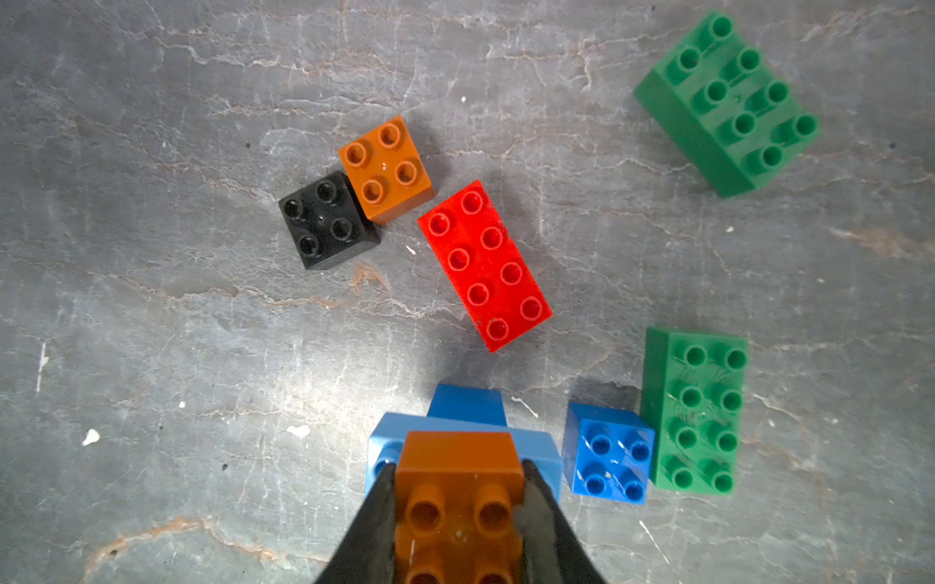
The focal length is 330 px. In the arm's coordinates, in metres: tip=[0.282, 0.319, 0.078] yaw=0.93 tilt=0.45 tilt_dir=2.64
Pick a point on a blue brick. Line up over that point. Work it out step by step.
Blue brick: at (464, 401)
Going straight down, the gripper lands at: (460, 477)
Error right in the picture ≈ -0.002 m
Error up in the picture ≈ 0.004 m
Picture right, in the arm's axes = (cos(yaw), sin(yaw)) = (cos(0.93), sin(0.93)) = (0.598, 0.802)
Picture up, in the arm's axes = (-sin(yaw), cos(yaw)) = (-0.802, 0.598)
Move = error right × picture right + error up × picture up = -0.002 × (0.598, 0.802) + 0.004 × (-0.802, 0.598) = (-0.004, 0.001) m
Goal = tip + move = (0.282, 0.319) + (-0.004, 0.001) = (0.278, 0.320) m
Length of the move = √((-0.004)² + 0.001²) = 0.004 m
Lined up before the move (within 0.02 m)? 0.004 < 0.02, so yes
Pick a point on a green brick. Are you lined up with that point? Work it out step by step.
Green brick: at (698, 410)
Going straight down, the gripper lands at: (460, 477)
Error right in the picture ≈ 0.098 m
Error up in the picture ≈ 0.003 m
Picture right, in the arm's axes = (cos(yaw), sin(yaw)) = (cos(0.93), sin(0.93)) = (0.598, 0.802)
Picture up, in the arm's axes = (-sin(yaw), cos(yaw)) = (-0.802, 0.598)
Move = error right × picture right + error up × picture up = 0.098 × (0.598, 0.802) + 0.003 × (-0.802, 0.598) = (0.056, 0.080) m
Goal = tip + move = (0.282, 0.319) + (0.056, 0.080) = (0.338, 0.399) m
Length of the move = √(0.056² + 0.080²) = 0.098 m
Lined up (within 0.02 m)? 0.098 ≥ 0.02, so no
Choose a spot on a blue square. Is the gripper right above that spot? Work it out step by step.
Blue square: at (609, 453)
Going straight down, the gripper lands at: (460, 477)
Error right in the picture ≈ 0.060 m
Error up in the picture ≈ -0.013 m (measured in the arm's xy plane; from this camera angle, the point appears above the landing spot)
Picture right, in the arm's axes = (cos(yaw), sin(yaw)) = (cos(0.93), sin(0.93)) = (0.598, 0.802)
Picture up, in the arm's axes = (-sin(yaw), cos(yaw)) = (-0.802, 0.598)
Move = error right × picture right + error up × picture up = 0.060 × (0.598, 0.802) + (-0.013) × (-0.802, 0.598) = (0.046, 0.040) m
Goal = tip + move = (0.282, 0.319) + (0.046, 0.040) = (0.328, 0.359) m
Length of the move = √(0.046² + 0.040²) = 0.061 m
Lined up (within 0.02 m)? 0.061 ≥ 0.02, so no
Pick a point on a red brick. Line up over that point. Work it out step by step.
Red brick: at (483, 265)
Going straight down, the gripper lands at: (460, 477)
Error right in the picture ≈ 0.007 m
Error up in the picture ≈ 0.060 m
Picture right, in the arm's axes = (cos(yaw), sin(yaw)) = (cos(0.93), sin(0.93)) = (0.598, 0.802)
Picture up, in the arm's axes = (-sin(yaw), cos(yaw)) = (-0.802, 0.598)
Move = error right × picture right + error up × picture up = 0.007 × (0.598, 0.802) + 0.060 × (-0.802, 0.598) = (-0.044, 0.041) m
Goal = tip + move = (0.282, 0.319) + (-0.044, 0.041) = (0.238, 0.360) m
Length of the move = √((-0.044)² + 0.041²) = 0.060 m
Lined up before the move (within 0.02 m)? 0.060 ≥ 0.02, so no
